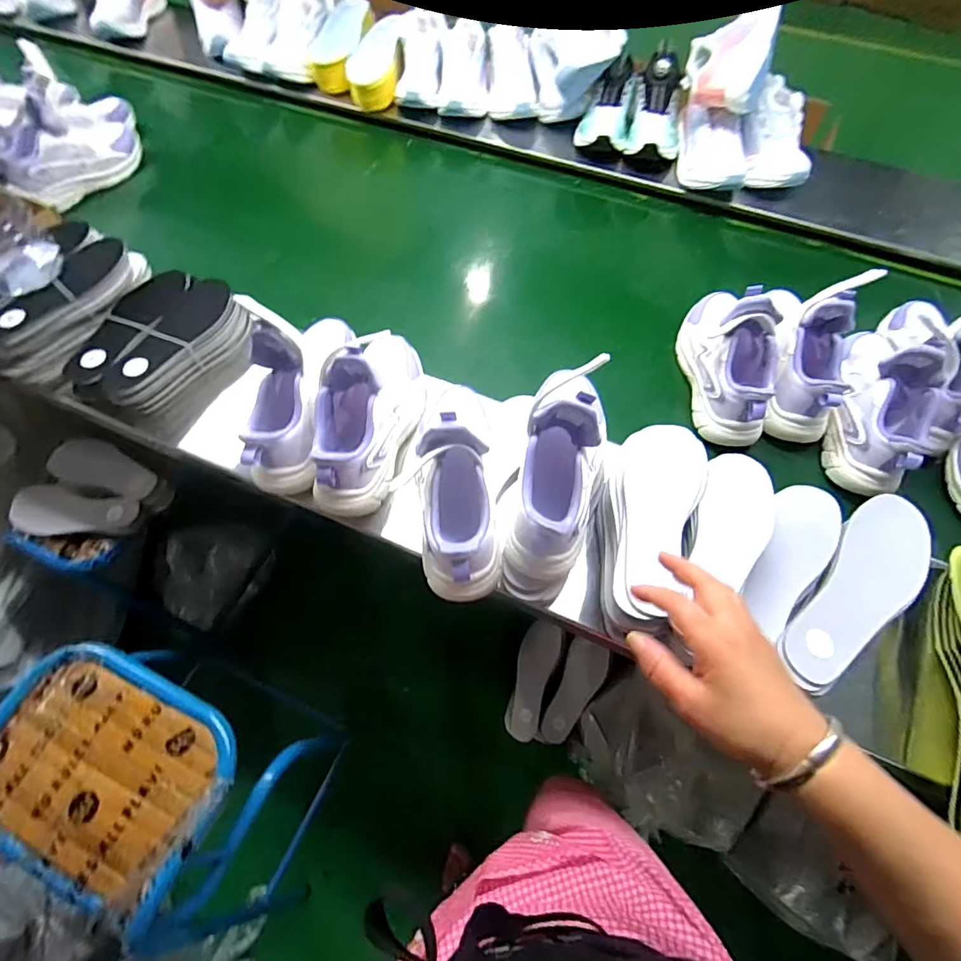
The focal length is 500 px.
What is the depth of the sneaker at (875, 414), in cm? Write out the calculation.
Edges: (900, 346), (861, 496)
Actual size parallel to the image plane ≈ 19.7 cm
Size in the image = √((900 - 861)² + (496 - 346)²) = 155 px
Depth = focal length · actual size / size in the image = 500 · 19.7 / 155 = 63.5 cm
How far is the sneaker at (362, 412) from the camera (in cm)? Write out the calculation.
Edges: (387, 330), (349, 517)
Actual size parallel to the image plane ≈ 22.1 cm
Size in the image = √((387 - 349)² + (517 - 330)²) = 191 px
Depth = focal length · actual size / size in the image = 500 · 22.1 / 191 = 57.9 cm
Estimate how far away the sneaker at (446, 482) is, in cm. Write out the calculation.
Edges: (446, 389), (463, 603)
Actual size parallel to the image plane ≈ 21.8 cm
Size in the image = √((463 - 446)² + (603 - 389)²) = 215 px
Depth = focal length · actual size / size in the image = 500 · 21.8 / 215 = 50.7 cm
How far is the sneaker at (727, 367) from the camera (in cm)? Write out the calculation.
Edges: (730, 293), (719, 446)
Actual size parallel to the image plane ≈ 20.3 cm
Size in the image = √((730 - 719)² + (446 - 293)²) = 153 px
Depth = focal length · actual size / size in the image = 500 · 20.3 / 153 = 66.3 cm
